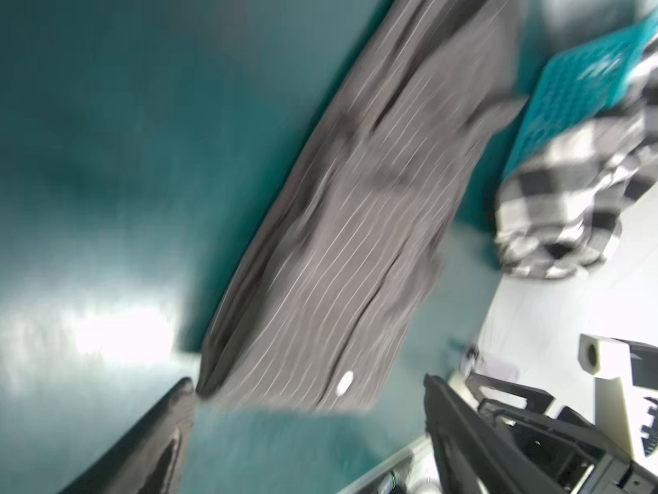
Point (323, 376) and point (531, 19) differ in depth, and the closer of them is point (323, 376).
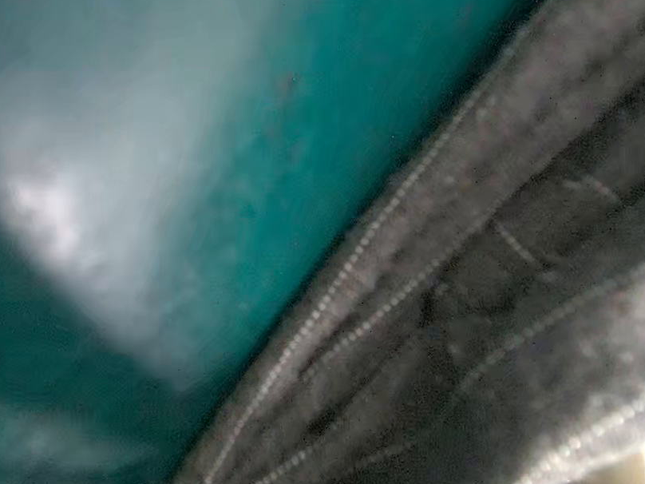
Point (305, 27) and point (527, 137) differ in depth, and the closer of them is point (305, 27).
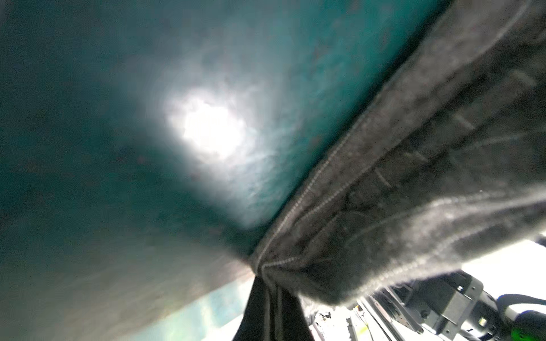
Point (484, 146) and point (282, 312) differ in depth, and the closer of them is point (484, 146).
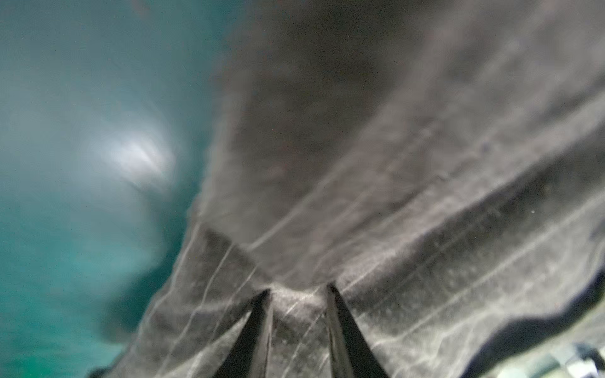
Point (216, 320) and point (184, 193) differ in depth, and the closer of them is point (184, 193).
